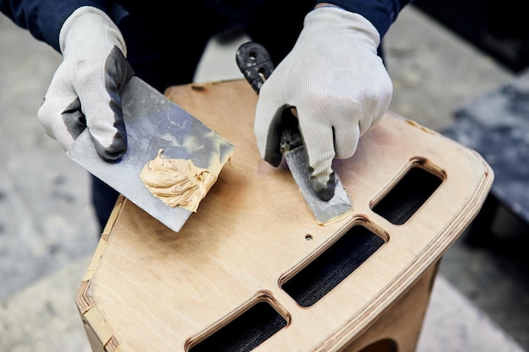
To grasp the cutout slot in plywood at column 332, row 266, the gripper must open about 37 millimeters.
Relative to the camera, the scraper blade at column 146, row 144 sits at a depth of 922 millimeters.
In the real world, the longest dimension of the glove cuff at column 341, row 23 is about 84 millimeters.
